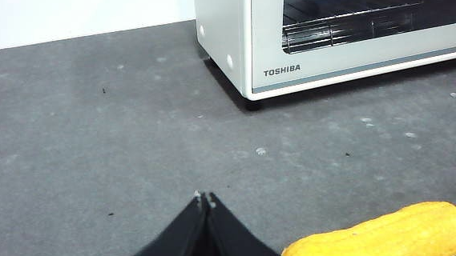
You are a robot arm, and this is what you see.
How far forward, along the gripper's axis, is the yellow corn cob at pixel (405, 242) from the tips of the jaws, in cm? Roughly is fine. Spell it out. six centimetres
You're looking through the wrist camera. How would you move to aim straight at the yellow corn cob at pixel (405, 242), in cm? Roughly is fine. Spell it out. right: eleven centimetres; down: six centimetres
